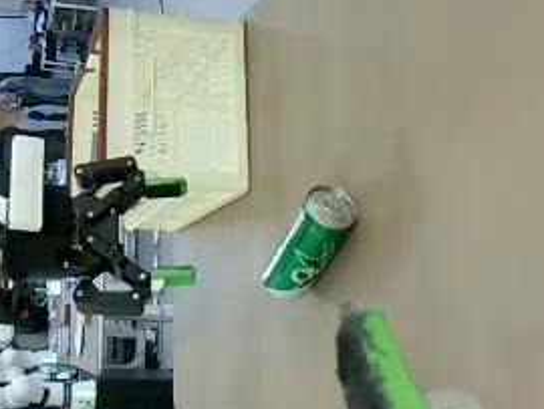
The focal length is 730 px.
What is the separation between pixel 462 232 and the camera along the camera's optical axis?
547mm

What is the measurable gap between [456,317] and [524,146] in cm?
14.5

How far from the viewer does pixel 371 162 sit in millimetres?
682

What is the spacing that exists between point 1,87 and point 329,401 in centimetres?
479.3

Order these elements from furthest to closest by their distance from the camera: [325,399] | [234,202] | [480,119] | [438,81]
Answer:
[234,202]
[325,399]
[438,81]
[480,119]

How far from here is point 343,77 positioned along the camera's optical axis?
74.2cm

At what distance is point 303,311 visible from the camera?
31.50 inches

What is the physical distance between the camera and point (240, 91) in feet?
3.250

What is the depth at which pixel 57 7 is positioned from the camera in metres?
5.005

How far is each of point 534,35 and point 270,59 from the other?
1.633ft

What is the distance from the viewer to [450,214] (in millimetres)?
563

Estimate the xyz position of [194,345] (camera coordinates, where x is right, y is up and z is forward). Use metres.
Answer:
(-0.124, -0.234, 1.185)

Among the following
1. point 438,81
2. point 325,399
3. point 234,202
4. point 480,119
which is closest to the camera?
point 480,119

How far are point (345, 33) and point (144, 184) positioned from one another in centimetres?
26.4

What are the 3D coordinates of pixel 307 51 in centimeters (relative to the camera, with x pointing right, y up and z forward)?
(4.3, 17.5, 82.5)

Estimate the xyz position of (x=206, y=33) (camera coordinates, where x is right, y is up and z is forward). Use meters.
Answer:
(-0.088, 0.236, 0.983)

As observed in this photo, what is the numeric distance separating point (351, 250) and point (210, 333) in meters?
0.466

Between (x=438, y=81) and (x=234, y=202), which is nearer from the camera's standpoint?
(x=438, y=81)

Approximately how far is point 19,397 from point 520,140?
10.313 ft

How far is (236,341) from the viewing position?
996 mm

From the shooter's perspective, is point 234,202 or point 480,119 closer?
point 480,119

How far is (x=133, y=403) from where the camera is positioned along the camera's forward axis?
295.9 centimetres
